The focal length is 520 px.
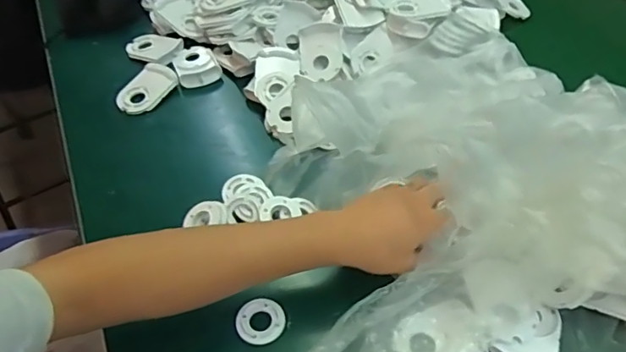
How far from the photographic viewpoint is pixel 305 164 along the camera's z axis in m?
0.615

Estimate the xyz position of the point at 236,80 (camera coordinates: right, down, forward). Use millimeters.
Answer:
(-108, -134, 730)

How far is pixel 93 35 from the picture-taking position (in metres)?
0.787

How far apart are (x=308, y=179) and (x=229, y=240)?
0.177 metres

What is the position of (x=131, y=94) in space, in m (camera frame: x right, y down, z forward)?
(-0.244, -0.110, 0.695)

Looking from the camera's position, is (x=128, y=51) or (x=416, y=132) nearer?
(x=416, y=132)

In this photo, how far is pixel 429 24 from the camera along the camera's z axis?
0.678 meters

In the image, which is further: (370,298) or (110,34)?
(110,34)

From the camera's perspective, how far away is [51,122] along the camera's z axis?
1751 mm

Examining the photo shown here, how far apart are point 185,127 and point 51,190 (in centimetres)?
113.3

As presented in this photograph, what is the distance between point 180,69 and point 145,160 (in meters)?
0.179

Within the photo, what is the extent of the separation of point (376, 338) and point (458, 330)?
7.3cm

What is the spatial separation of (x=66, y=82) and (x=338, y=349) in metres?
0.548

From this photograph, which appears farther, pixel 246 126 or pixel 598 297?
pixel 246 126

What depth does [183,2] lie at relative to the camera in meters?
0.783

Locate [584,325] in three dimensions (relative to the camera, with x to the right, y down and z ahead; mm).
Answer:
(251, 138, 478)

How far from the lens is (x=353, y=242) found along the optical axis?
1.511 ft

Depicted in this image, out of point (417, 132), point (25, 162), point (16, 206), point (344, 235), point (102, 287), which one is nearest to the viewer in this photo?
point (102, 287)

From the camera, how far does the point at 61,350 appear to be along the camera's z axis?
1127 mm

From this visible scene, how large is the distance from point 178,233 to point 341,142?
0.173 meters

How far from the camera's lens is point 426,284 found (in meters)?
0.464

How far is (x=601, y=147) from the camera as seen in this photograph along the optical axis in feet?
1.703

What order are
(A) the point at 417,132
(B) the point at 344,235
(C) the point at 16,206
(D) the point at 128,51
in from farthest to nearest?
(C) the point at 16,206
(D) the point at 128,51
(A) the point at 417,132
(B) the point at 344,235
